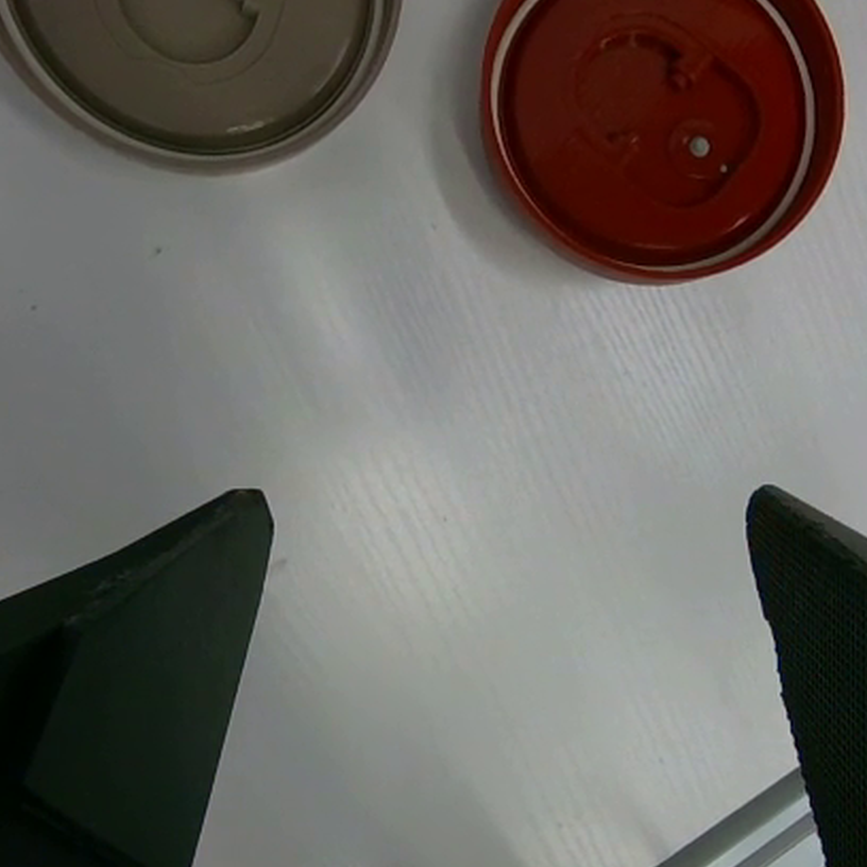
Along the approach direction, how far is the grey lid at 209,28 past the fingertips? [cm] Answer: 15.8 centimetres
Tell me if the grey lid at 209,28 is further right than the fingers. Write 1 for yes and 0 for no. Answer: 0
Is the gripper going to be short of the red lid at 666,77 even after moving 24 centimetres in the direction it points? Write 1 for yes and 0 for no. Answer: 0
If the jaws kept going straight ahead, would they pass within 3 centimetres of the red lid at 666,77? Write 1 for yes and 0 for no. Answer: 0
